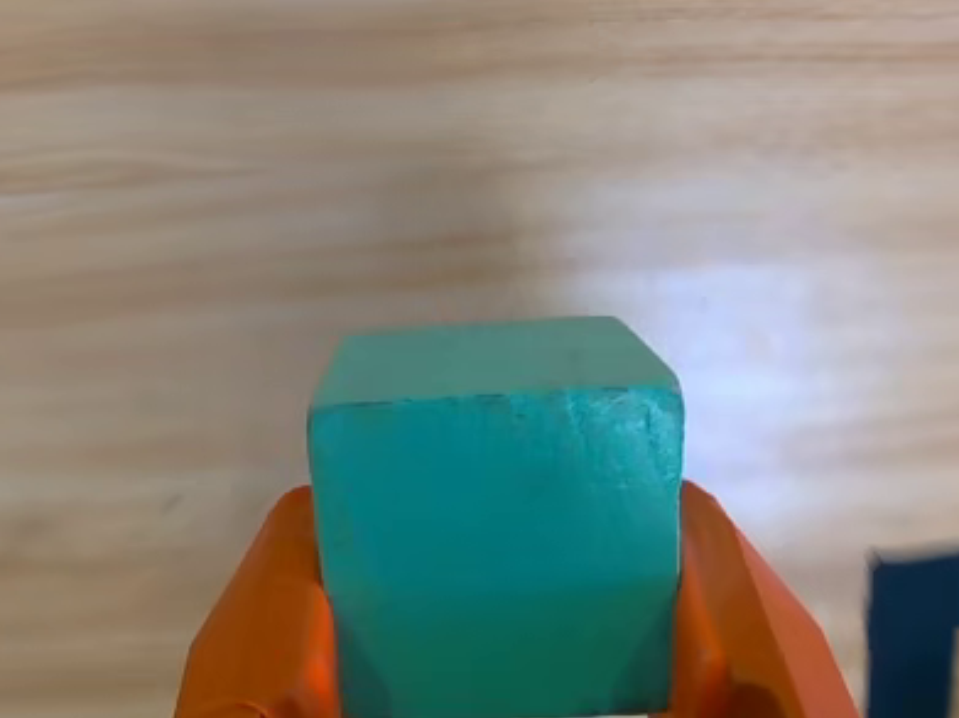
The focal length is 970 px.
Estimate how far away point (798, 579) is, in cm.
20.5
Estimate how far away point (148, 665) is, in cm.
22.0
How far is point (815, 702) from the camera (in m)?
0.10
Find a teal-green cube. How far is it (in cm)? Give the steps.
Pixel: (494, 459)
Endpoints: (318, 530), (678, 512)
Size in the image = sqrt((678 - 318)^2 + (530 - 512)^2) = 360 px
True size ≈ 4.2 cm
Depth = focal length * true size / size in the image = 970 * 4.2 / 360 = 11.3 cm
